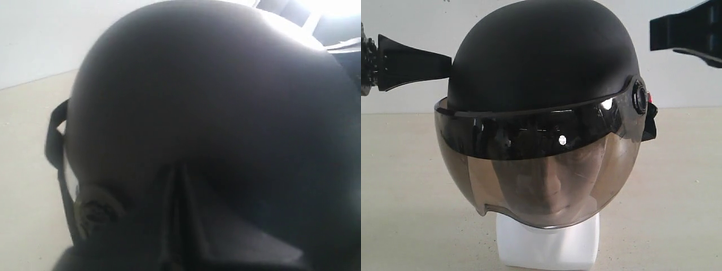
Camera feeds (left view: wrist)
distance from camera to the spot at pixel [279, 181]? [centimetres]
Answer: Roughly 10.9 cm
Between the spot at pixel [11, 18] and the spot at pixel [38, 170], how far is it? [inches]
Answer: Roughly 11.9 in
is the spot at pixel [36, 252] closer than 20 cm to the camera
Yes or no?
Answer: No
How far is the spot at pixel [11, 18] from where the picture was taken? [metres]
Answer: Roughly 0.551 m
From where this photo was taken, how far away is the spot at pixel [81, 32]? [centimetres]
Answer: Roughly 69.8 cm
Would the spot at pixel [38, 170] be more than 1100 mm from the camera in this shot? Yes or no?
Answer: No
